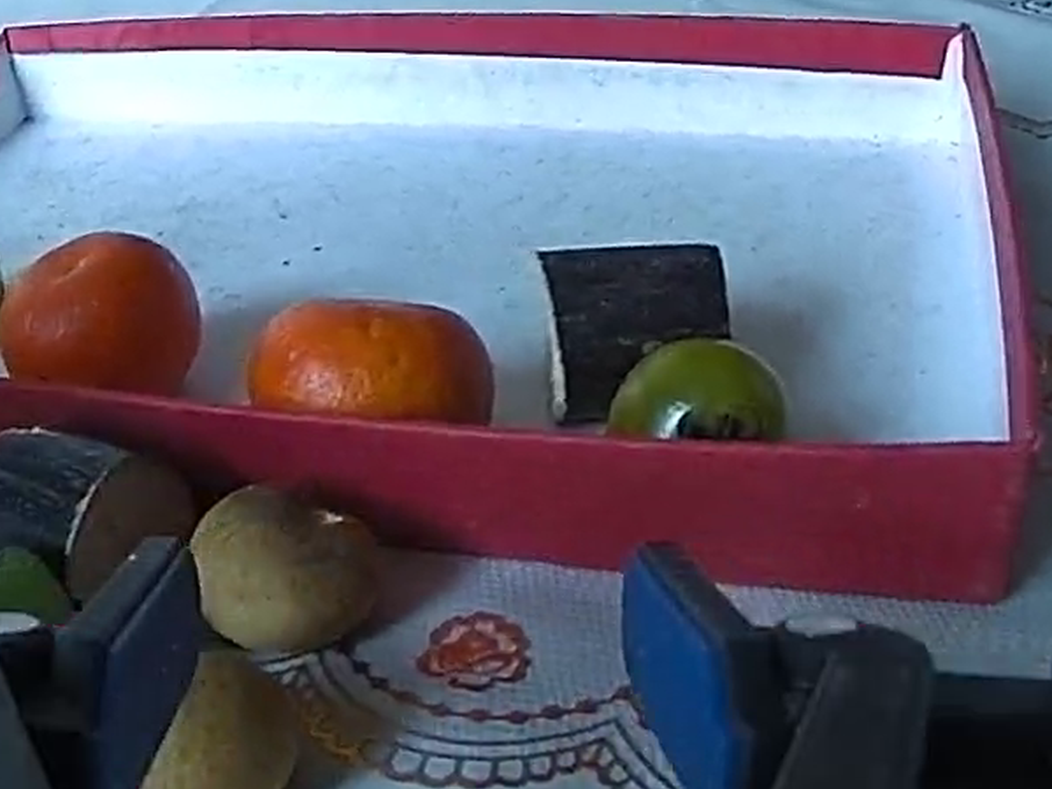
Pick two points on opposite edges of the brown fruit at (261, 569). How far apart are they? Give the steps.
Physical span ≈ 3.2 cm
Endpoints: (190, 542), (373, 613)
Apparent span = √((373 − 190)² + (613 − 542)²) = 196 px
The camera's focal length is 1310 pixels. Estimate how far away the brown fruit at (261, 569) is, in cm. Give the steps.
Depth = focal length × physical span ÷ apparent span = 1310 × 3.2 ÷ 196 = 21.4 cm
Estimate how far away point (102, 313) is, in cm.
26.3
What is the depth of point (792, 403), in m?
0.25
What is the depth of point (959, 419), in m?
0.24
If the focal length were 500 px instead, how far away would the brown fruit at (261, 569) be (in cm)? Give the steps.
Depth = focal length × physical span ÷ apparent span = 500 × 3.2 ÷ 196 = 8.2 cm
